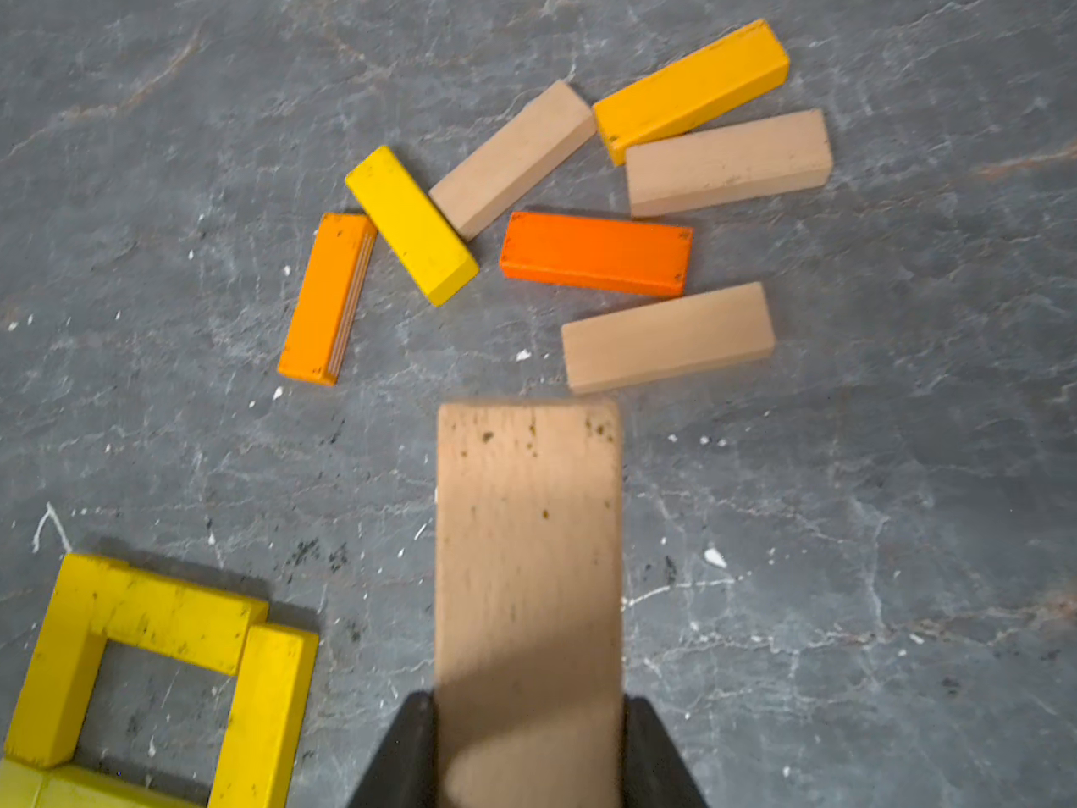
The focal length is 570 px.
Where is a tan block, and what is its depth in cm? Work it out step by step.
Pixel: (775, 154)
Opposite edges: (628, 182), (830, 145)
Span in the image = sqrt((830 - 628)**2 + (182 - 145)**2) = 205 px
Real span ~ 9.1 cm
Distance from the camera = focal length * real span / span in the image = 570 * 9.1 / 205 = 25.3 cm
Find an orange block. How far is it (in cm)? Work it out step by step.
Pixel: (622, 257)
Opposite edges: (505, 241), (687, 264)
Span in the image = sqrt((687 - 505)**2 + (264 - 241)**2) = 183 px
Real span ~ 8.8 cm
Distance from the camera = focal length * real span / span in the image = 570 * 8.8 / 183 = 27.4 cm
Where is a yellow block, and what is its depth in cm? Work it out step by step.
Pixel: (735, 69)
Opposite edges: (602, 135), (782, 46)
Span in the image = sqrt((782 - 602)**2 + (135 - 46)**2) = 201 px
Real span ~ 9.3 cm
Distance from the camera = focal length * real span / span in the image = 570 * 9.3 / 201 = 26.4 cm
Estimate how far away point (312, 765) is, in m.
0.25
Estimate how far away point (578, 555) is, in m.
0.08
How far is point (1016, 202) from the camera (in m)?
0.24
